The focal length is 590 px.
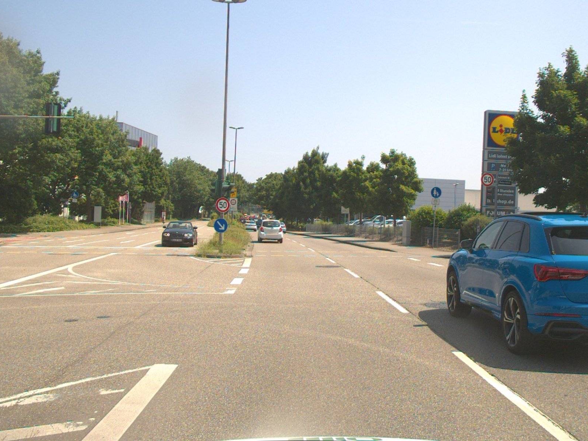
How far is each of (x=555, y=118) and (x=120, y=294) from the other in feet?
71.1

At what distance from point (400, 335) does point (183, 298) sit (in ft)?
16.4

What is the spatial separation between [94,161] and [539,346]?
200 feet

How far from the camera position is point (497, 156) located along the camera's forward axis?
34162 mm

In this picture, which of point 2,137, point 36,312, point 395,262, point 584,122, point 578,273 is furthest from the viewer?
point 2,137

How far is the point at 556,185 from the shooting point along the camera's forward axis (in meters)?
25.0

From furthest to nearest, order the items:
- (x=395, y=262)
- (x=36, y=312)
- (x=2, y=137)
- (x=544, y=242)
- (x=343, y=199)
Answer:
(x=343, y=199) > (x=2, y=137) > (x=395, y=262) > (x=36, y=312) > (x=544, y=242)

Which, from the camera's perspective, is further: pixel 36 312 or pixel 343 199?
pixel 343 199

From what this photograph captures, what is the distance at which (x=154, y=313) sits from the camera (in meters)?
9.48

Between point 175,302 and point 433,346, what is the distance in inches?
211

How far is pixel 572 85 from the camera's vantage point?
26049 mm

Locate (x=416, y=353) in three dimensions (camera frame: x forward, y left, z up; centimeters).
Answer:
(682, -141, -146)

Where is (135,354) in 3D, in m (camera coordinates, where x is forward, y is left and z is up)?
(6.68, 1.78, -1.43)

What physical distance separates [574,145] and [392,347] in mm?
20712

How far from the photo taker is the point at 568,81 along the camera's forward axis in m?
26.2

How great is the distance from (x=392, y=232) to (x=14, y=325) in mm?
39650

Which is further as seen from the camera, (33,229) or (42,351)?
(33,229)

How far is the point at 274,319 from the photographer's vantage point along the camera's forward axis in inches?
353

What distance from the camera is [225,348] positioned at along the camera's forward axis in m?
6.98

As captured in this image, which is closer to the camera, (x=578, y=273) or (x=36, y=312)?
(x=578, y=273)

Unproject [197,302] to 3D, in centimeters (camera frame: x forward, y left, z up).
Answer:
(1073, 173, -141)

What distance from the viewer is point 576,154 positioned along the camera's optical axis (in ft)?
86.5

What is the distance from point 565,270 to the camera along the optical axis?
5762mm
